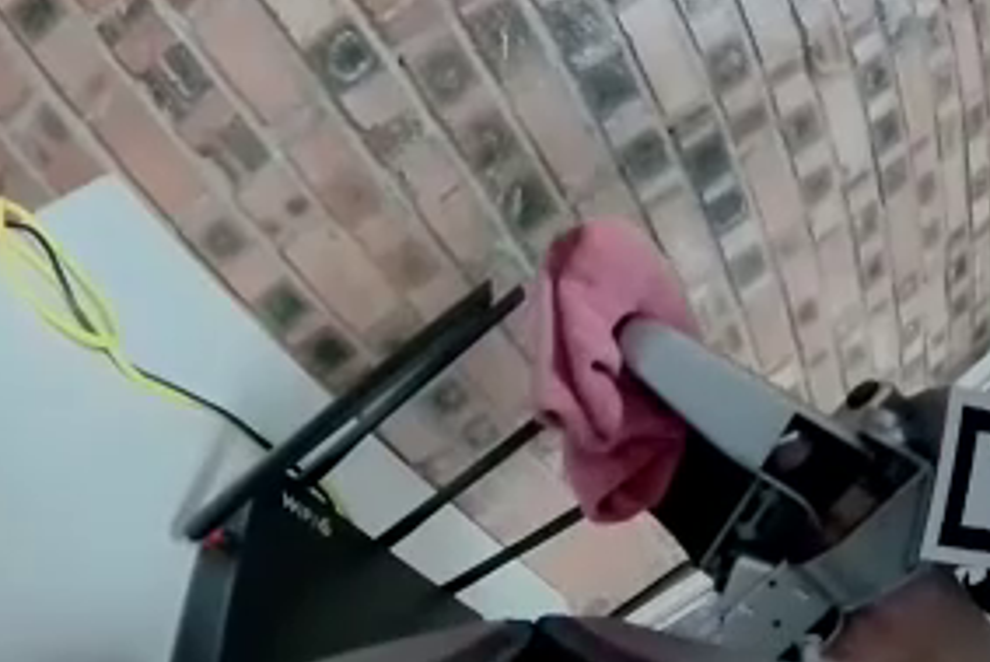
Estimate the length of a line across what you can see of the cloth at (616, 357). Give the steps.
True size ≈ 12.9 cm
Edge pixels: (608, 221), (626, 521)
Apparent size = √((626 − 608)² + (521 − 221)²) = 301 px
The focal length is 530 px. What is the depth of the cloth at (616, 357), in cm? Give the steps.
Depth = focal length × true size / apparent size = 530 × 12.9 / 301 = 22.7 cm
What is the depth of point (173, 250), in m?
0.407
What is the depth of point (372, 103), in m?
0.418
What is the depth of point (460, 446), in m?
0.617
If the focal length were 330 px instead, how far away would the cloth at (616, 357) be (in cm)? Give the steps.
Depth = focal length × true size / apparent size = 330 × 12.9 / 301 = 14.1 cm
